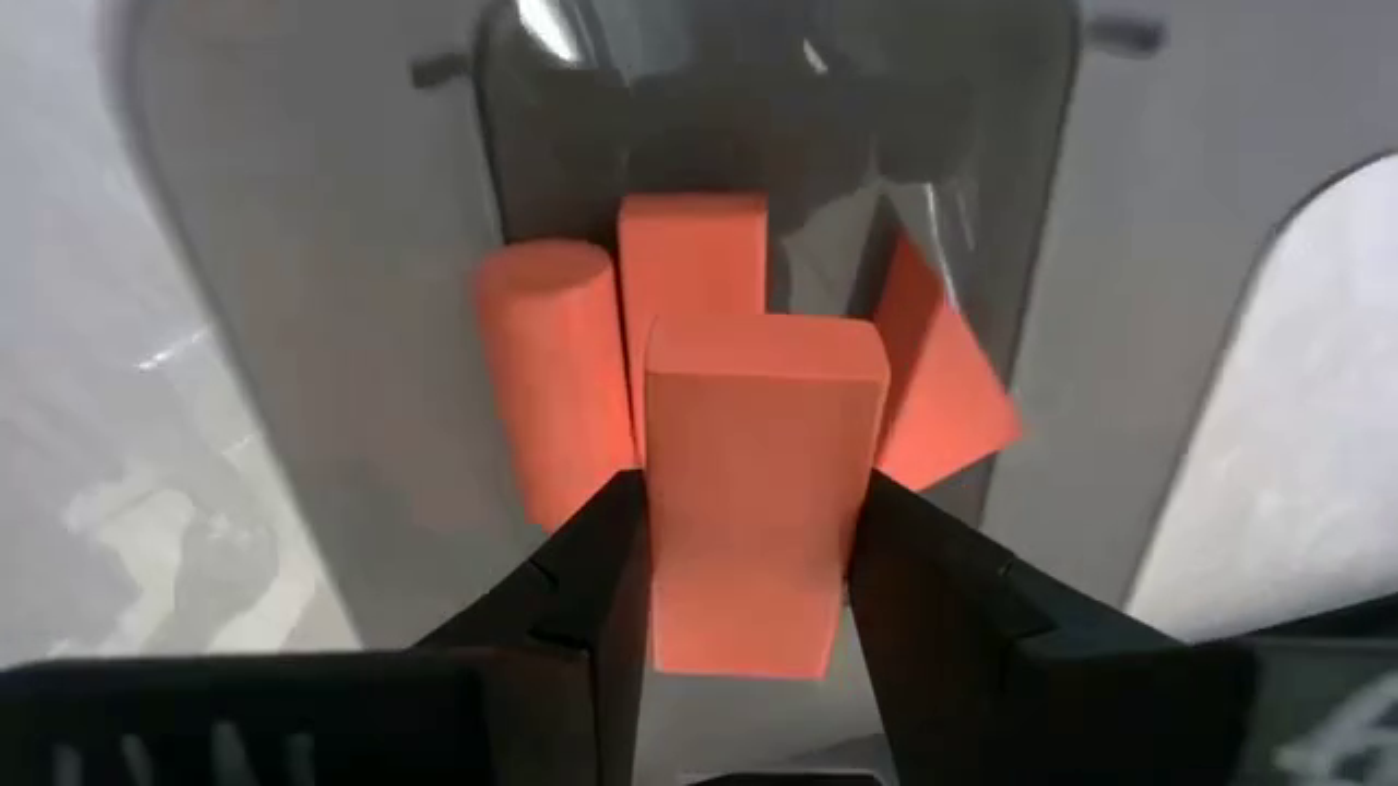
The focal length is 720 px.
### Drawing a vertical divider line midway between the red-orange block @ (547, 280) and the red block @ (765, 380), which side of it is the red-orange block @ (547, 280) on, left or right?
left

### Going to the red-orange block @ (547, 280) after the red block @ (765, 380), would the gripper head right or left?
left

